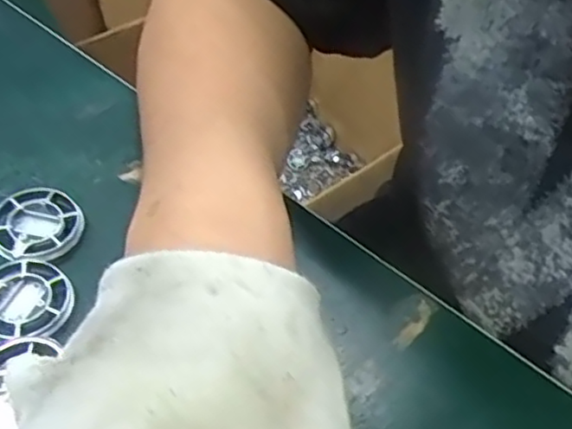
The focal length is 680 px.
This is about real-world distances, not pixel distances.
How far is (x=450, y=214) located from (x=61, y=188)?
19.0 cm

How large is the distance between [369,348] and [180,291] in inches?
5.27

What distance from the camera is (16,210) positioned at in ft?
1.029

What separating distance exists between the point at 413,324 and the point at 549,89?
117 mm

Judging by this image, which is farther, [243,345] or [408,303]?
[408,303]

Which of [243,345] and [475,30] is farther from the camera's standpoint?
[475,30]

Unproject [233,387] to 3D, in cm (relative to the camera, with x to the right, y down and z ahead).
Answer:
(-1.2, 4.1, 16.2)

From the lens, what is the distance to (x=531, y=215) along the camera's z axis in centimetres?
32.7

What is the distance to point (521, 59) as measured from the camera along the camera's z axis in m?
0.291

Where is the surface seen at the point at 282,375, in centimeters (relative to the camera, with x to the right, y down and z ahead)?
(-0.1, 4.1, 17.1)

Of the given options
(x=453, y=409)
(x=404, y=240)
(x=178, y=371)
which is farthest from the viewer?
(x=404, y=240)

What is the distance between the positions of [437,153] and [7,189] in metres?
0.206

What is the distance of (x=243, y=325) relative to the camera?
0.570 feet

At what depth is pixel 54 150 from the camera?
354 mm

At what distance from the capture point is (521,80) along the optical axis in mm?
297

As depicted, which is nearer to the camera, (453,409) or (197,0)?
(453,409)

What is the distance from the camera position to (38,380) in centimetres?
18.5

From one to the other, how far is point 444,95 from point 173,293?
0.178m

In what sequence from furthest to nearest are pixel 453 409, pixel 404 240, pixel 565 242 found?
pixel 404 240 → pixel 565 242 → pixel 453 409

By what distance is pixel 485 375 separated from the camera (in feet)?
0.948

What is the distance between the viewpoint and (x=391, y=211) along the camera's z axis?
46.6 centimetres

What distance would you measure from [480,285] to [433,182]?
0.065 meters

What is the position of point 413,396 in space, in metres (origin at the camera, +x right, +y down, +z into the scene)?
(0.053, 0.076, 0.281)
